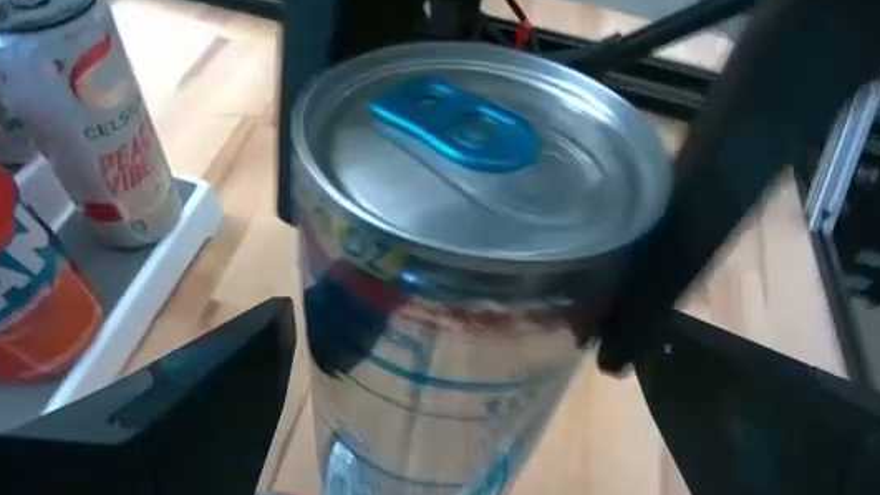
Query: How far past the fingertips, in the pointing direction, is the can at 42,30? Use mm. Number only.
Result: 137
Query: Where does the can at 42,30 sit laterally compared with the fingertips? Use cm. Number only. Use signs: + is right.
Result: -16.4
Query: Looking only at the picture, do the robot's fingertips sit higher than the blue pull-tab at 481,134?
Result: no
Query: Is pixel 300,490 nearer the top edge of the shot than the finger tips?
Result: no
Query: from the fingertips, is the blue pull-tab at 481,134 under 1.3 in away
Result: no
